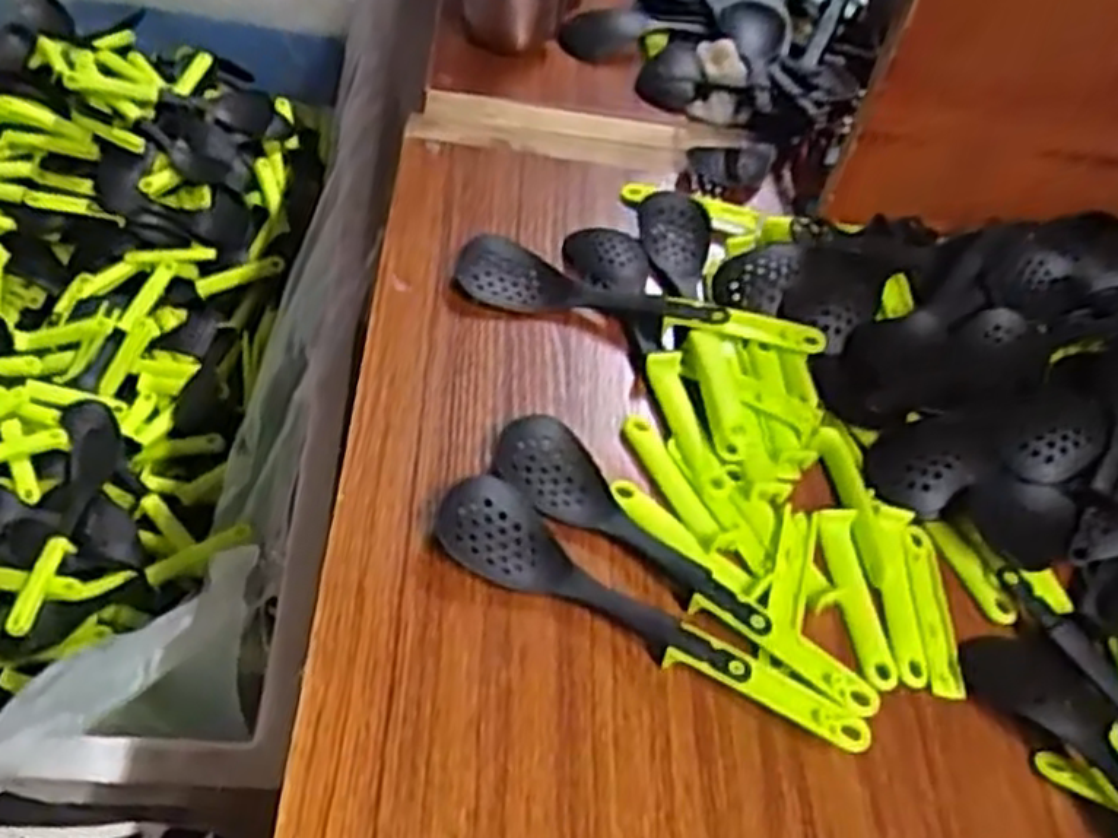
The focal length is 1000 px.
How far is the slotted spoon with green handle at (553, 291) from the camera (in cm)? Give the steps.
Edges: (462, 248), (817, 353)
True span ≈ 18.1 cm
Span in the image = √((817 - 462)² + (353 - 248)²) = 370 px
Distance = focal length × true span / span in the image = 1000 × 18.1 / 370 = 48.9 cm
